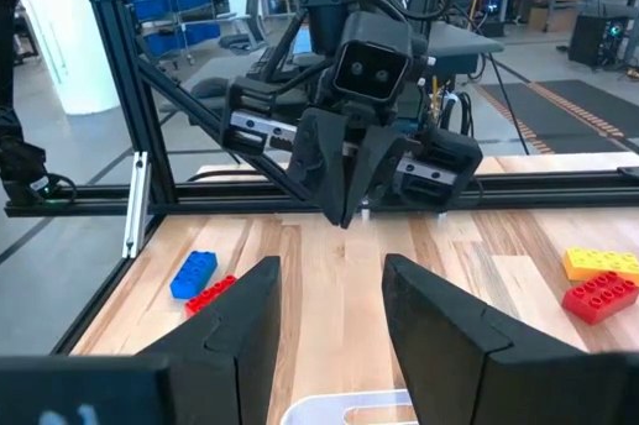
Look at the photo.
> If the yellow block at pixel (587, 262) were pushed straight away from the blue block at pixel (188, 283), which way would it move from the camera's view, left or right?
right
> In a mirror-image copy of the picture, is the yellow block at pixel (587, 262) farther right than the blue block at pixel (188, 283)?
no
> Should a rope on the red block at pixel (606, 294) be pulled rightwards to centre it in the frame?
no
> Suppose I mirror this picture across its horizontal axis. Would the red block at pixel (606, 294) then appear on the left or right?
right
